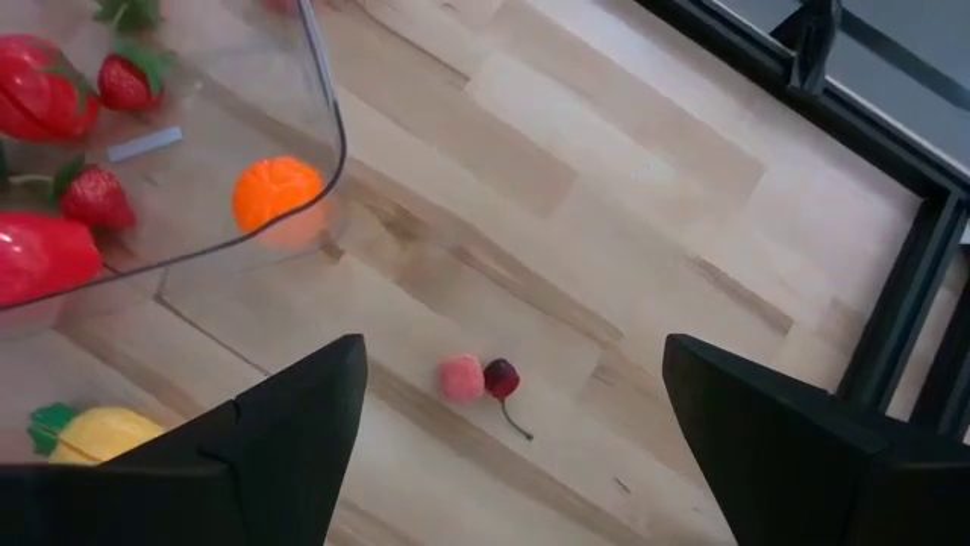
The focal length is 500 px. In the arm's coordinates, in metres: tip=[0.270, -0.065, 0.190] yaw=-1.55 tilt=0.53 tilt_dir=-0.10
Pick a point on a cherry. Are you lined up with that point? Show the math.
Cherry: pixel (502, 379)
Going straight down, the gripper lands at: (476, 357)
Gap right in the image ~ 0.014 m
Gap up in the image ~ -0.013 m
Image right, in the arm's axes = (cos(yaw), sin(yaw)) = (cos(-1.55), sin(-1.55)) = (0.021, -1.000)
Image up, in the arm's axes = (-sin(yaw), cos(yaw)) = (1.000, 0.021)
Move = gap right * image right + gap up * image up = 0.014 * (0.021, -1.000) + (-0.013) * (1.000, 0.021) = (-0.013, -0.014) m
Target = tip + move = (0.270, -0.065) + (-0.013, -0.014) = (0.257, -0.079) m
Length of the move = sqrt((-0.013)**2 + (-0.014)**2) = 0.019 m
Lined up (within 0.02 m)? 0.019 < 0.02, so yes
